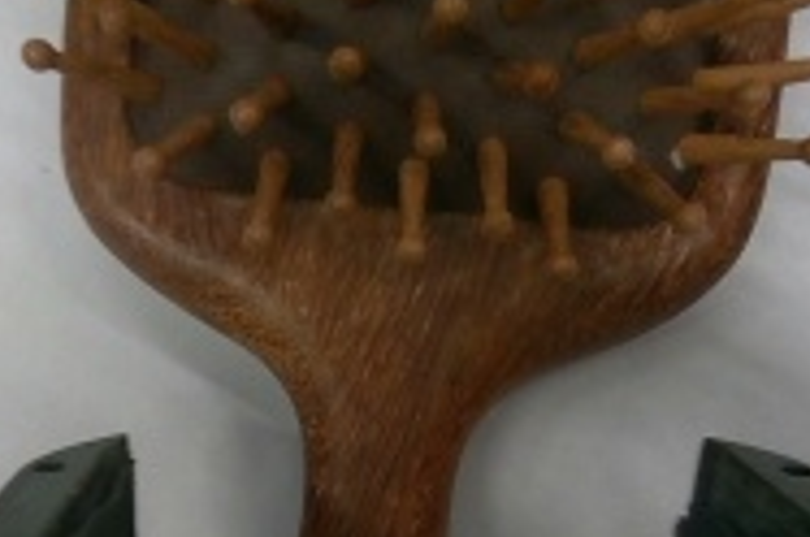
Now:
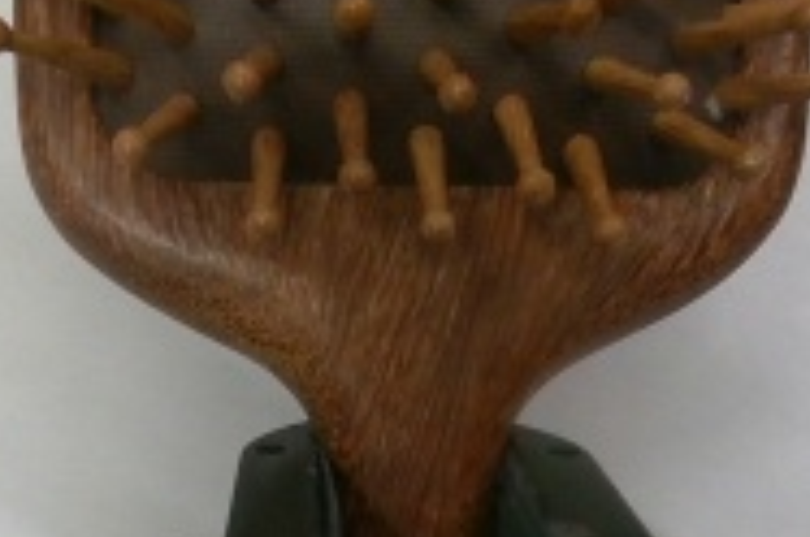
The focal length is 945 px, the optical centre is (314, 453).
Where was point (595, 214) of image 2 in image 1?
moved
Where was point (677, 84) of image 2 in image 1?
moved
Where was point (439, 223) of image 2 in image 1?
moved
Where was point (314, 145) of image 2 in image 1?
moved
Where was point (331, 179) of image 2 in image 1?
moved
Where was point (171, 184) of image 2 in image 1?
moved
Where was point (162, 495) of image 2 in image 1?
out of view
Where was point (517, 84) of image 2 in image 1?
moved
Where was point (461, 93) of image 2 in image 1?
moved
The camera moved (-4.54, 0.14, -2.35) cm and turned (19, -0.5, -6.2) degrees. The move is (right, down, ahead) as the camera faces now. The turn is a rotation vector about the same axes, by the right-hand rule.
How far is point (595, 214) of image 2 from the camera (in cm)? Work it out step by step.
In image 1: it moved, so can't triangulate
Depth: about 8.0 cm
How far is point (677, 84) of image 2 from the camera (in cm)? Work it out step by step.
In image 1: it moved, so can't triangulate
Depth: about 8.0 cm
